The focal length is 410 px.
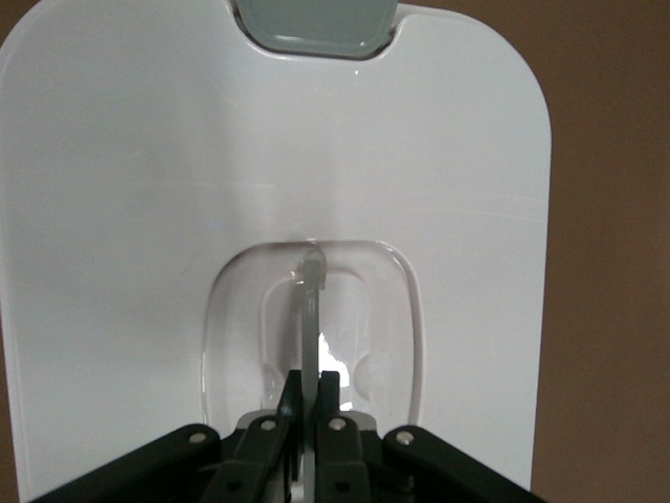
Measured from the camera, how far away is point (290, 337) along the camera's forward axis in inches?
7.07

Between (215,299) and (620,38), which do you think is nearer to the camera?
(215,299)

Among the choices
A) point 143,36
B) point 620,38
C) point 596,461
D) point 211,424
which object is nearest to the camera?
point 143,36

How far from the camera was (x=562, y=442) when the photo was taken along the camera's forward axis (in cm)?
41.9

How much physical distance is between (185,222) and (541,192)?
16.3cm

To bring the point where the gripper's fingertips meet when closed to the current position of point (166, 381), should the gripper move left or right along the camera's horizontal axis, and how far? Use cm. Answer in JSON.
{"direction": "left", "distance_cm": 6.2}

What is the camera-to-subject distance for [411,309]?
190 millimetres

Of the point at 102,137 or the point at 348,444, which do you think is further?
the point at 102,137

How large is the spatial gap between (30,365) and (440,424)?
0.586ft

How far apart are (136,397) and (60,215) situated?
7.9cm

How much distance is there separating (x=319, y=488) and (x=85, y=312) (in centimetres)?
12.4

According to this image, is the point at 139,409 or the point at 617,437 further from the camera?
the point at 617,437

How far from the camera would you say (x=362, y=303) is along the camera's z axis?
7.31 inches

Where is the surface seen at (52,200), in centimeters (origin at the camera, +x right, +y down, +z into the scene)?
(-10.8, -2.1, 15.3)

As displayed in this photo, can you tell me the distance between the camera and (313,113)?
0.563ft

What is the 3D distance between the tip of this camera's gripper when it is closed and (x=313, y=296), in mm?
46

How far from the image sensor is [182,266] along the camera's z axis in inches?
6.58

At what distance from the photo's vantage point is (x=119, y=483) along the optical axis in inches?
3.65

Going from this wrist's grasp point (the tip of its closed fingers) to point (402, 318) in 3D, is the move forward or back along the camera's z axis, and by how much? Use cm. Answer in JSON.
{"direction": "forward", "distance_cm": 2.6}

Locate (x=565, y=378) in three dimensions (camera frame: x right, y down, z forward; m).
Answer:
(0.233, 0.126, 0.413)

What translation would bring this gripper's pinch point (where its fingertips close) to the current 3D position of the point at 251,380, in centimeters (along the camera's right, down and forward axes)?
(-2.8, -0.7, 1.4)

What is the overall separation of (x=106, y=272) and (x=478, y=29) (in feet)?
0.62

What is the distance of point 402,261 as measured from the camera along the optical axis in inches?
7.38

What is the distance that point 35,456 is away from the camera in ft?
0.52

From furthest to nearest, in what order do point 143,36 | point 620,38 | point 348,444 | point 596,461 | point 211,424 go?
point 596,461 → point 620,38 → point 211,424 → point 143,36 → point 348,444

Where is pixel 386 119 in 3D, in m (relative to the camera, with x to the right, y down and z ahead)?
(0.021, -0.060, 0.178)

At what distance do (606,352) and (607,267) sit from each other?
9.0cm
